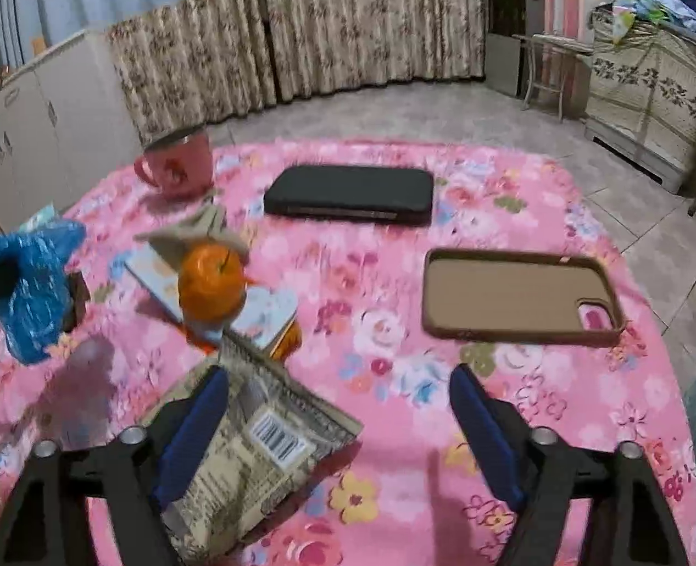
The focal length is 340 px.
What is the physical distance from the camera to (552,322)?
19.1cm

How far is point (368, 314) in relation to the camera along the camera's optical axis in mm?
215

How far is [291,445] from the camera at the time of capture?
14.2 cm

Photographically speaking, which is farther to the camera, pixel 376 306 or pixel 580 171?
pixel 580 171

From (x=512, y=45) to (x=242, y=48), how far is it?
77.15 inches

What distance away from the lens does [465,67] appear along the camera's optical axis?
2.299 m

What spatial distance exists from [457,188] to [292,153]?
204mm

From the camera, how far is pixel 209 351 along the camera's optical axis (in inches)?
7.92

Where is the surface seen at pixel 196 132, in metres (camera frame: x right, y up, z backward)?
(-0.157, 0.157, -0.304)

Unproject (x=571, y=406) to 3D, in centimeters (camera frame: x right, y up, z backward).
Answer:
(12.6, -7.0, -15.1)

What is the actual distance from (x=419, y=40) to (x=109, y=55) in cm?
217.2

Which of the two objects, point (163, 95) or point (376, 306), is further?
point (163, 95)

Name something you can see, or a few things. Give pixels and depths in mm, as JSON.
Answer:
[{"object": "orange", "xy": [212, 283], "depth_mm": 196}, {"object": "flat printed wrapper", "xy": [248, 459], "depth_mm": 138}, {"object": "brown phone case", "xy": [520, 297], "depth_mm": 208}, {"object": "black case", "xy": [350, 198], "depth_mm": 287}]

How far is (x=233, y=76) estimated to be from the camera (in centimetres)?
183.3

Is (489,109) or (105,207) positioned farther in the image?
(489,109)

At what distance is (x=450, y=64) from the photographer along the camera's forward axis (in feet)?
7.415

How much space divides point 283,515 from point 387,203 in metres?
0.238

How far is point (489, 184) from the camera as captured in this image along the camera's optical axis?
309mm
